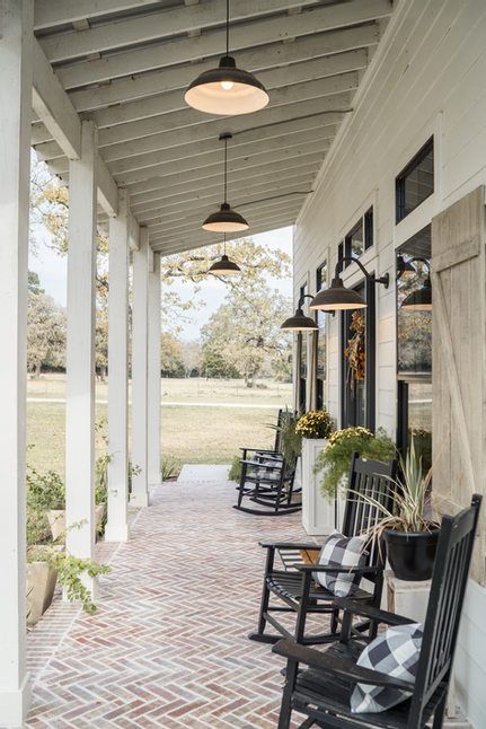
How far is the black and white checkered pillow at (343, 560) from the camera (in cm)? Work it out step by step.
Endpoints: (354, 536), (335, 596)
Physical size ≈ 32.1 cm
Apparent size = √((354 - 335)² + (596 - 536)²) = 63 px
Focal length ≈ 690 px
Depth = focal length × physical size / apparent size = 690 × 32.1 / 63 = 351.6 cm
